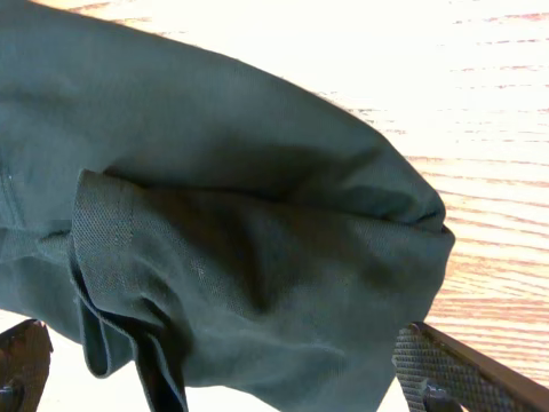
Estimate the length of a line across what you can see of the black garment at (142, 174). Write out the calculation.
Real size: about 16.2 cm
Opposite edges: (88, 363), (180, 44)
Size in the image = sqrt((180 - 88)^2 + (363 - 44)^2) = 332 px
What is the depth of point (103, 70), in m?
0.17
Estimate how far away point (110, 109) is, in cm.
17.8
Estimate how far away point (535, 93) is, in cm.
15.5
